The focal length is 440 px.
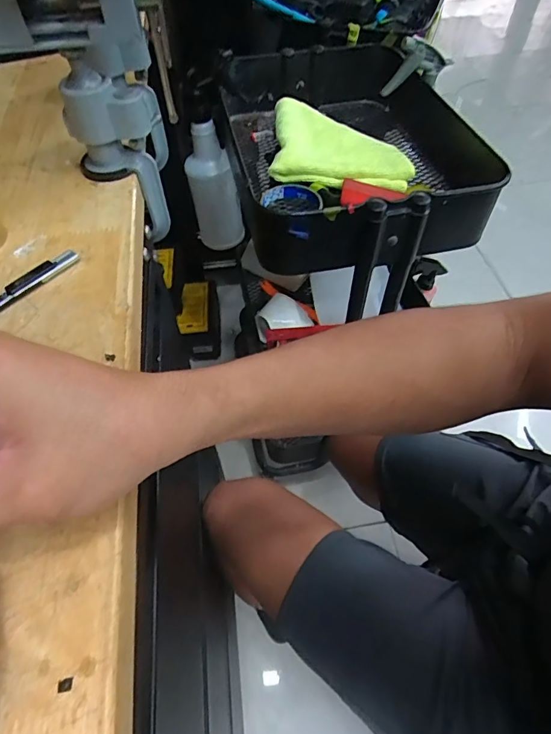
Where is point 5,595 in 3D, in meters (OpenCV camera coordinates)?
(-0.123, 0.104, 0.200)

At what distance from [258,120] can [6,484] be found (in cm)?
75.8

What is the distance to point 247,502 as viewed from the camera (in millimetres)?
514

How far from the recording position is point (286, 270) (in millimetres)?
531

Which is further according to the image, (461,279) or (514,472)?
(461,279)

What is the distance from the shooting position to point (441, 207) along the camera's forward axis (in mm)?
494

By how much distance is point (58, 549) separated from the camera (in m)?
0.211

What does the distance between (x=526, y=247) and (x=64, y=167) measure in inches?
65.81

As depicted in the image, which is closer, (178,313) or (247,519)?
(247,519)

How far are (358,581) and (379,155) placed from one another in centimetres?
54.2

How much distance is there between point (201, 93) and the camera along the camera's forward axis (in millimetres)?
653

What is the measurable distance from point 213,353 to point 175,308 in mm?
162

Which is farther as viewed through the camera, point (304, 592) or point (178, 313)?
point (178, 313)

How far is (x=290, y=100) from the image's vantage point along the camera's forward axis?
0.674 metres

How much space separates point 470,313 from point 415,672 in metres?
0.336

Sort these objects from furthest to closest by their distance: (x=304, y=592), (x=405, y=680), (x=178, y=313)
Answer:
(x=178, y=313) > (x=304, y=592) > (x=405, y=680)

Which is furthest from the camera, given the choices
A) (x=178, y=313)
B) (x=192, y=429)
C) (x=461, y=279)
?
(x=461, y=279)

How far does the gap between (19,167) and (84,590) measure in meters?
0.375

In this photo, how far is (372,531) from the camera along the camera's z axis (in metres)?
1.042

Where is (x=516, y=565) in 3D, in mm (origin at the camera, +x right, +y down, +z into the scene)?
(236, 194, 436)

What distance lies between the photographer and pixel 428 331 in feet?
0.932

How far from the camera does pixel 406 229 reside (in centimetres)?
49.4

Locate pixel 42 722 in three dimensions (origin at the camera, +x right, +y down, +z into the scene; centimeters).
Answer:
(-9.3, 14.1, 17.5)
